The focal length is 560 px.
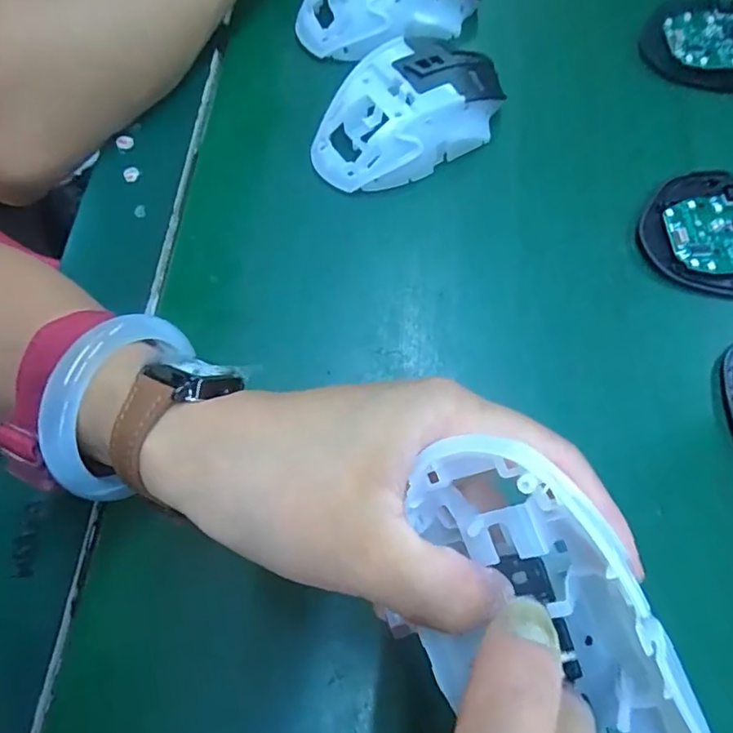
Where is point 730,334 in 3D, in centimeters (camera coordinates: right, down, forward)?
(18.1, -1.6, 27.6)

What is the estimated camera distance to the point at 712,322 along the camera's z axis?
0.913ft

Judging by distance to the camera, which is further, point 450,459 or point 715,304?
point 715,304

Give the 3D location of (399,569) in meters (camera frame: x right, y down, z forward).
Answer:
(0.009, 0.053, 0.145)

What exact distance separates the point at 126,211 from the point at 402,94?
0.525 ft

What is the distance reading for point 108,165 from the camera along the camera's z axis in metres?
0.32

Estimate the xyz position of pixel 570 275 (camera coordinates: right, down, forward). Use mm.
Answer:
(106, -47, 288)

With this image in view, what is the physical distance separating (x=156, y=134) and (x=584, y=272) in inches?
9.93

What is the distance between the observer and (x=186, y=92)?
0.33 metres

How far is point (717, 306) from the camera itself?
28.1cm

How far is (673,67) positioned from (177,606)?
40.8 cm

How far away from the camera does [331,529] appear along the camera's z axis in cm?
14.4

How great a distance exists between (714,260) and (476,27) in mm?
204

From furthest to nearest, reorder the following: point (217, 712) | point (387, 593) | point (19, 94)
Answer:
1. point (19, 94)
2. point (217, 712)
3. point (387, 593)

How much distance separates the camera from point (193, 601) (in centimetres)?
25.9

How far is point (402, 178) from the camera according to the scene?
0.998 ft

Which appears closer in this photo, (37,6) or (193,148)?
(37,6)

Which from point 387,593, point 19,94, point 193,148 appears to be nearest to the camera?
point 387,593

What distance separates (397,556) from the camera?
0.15 m

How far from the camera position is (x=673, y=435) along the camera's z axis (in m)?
0.26

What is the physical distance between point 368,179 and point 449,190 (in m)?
0.04

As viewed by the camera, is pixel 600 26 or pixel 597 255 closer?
pixel 597 255

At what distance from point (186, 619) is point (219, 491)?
5.61 inches
